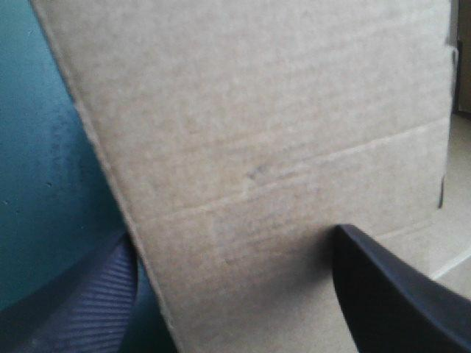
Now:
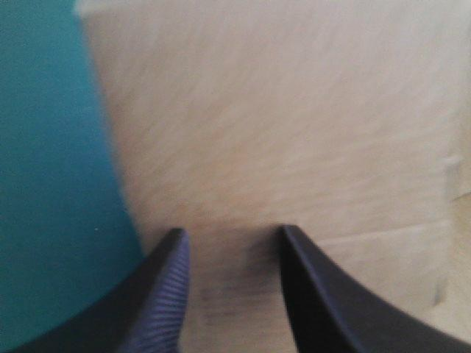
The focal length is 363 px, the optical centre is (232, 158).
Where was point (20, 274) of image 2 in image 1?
out of view
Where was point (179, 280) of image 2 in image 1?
on the gripper
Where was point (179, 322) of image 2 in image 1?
on the gripper
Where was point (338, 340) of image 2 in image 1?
on the gripper
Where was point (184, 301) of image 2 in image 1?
on the gripper
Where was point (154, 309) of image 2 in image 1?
on the gripper
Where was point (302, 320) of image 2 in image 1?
on the gripper
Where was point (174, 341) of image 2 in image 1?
on the gripper
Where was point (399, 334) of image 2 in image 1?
on the gripper
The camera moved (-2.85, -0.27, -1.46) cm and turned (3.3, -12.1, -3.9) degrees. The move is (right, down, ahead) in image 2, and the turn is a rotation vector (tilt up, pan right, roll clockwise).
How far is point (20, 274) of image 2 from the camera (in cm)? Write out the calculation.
Match in image 1: out of view, so can't triangulate
Depth ≈ 28.3 cm
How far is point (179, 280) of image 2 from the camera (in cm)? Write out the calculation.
Match in image 1: it moves with the camera, so can't triangulate
Depth ≈ 10.1 cm
